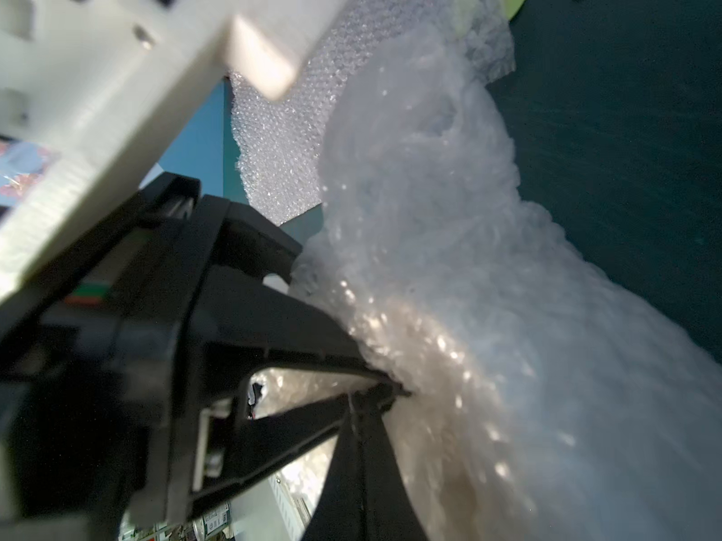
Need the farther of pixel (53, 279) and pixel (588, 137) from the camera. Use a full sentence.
Comparing pixel (53, 279) with pixel (588, 137), the object at greater depth is pixel (588, 137).

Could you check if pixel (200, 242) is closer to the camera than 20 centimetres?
Yes

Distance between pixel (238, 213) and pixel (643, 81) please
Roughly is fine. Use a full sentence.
distance from pixel (238, 213) to pixel (643, 81) is roughly 15 centimetres

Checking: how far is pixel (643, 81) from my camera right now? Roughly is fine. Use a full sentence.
The z-distance from the camera to pixel (643, 81) is 11 centimetres.

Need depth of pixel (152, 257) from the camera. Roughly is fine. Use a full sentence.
The range from the camera to pixel (152, 257) is 7 centimetres.

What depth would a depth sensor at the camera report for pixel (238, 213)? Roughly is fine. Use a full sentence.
From the lens, pixel (238, 213) is about 10 centimetres away.

